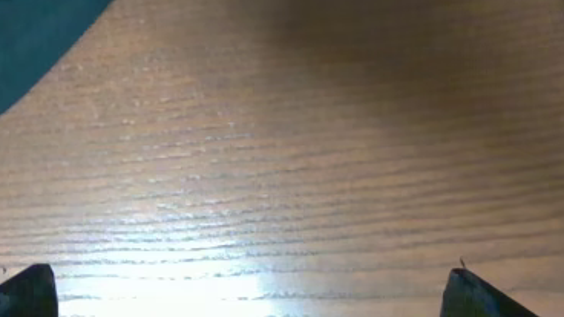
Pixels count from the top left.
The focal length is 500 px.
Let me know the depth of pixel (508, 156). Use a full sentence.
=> The range from the camera to pixel (508, 156) is 22.0 centimetres.
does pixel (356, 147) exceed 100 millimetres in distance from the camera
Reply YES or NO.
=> YES
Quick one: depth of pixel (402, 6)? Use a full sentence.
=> From the viewpoint of this photo, pixel (402, 6) is 21.5 centimetres away.
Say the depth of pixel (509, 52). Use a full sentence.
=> In this image, the depth of pixel (509, 52) is roughly 21.8 centimetres.
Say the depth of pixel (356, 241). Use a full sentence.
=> From the viewpoint of this photo, pixel (356, 241) is 22.0 centimetres away.
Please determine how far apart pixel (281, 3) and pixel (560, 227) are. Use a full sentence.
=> The Euclidean distance from pixel (281, 3) to pixel (560, 227) measures 15.3 centimetres.
